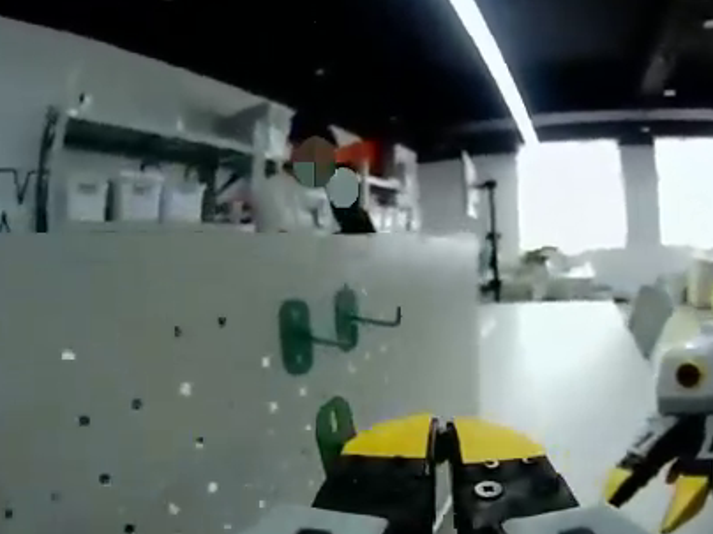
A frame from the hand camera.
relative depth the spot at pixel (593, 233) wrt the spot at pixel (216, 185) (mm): 1632
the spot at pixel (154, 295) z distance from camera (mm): 136
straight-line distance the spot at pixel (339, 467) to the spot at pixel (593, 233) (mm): 5303
